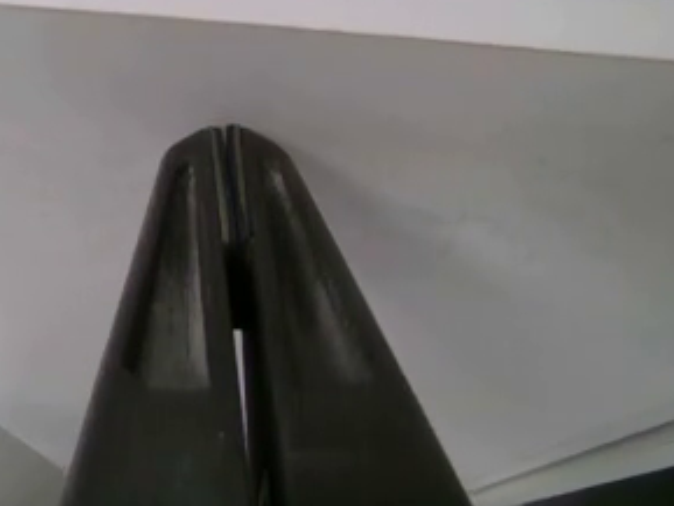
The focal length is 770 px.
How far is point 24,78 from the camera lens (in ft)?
0.46

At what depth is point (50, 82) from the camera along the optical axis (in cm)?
14.1

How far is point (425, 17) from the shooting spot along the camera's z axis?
0.13 m

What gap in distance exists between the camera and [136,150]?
0.532ft

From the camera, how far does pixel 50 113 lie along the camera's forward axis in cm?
15.0

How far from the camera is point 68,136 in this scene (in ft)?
0.52

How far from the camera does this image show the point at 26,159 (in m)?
0.17

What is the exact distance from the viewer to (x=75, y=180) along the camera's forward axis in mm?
175
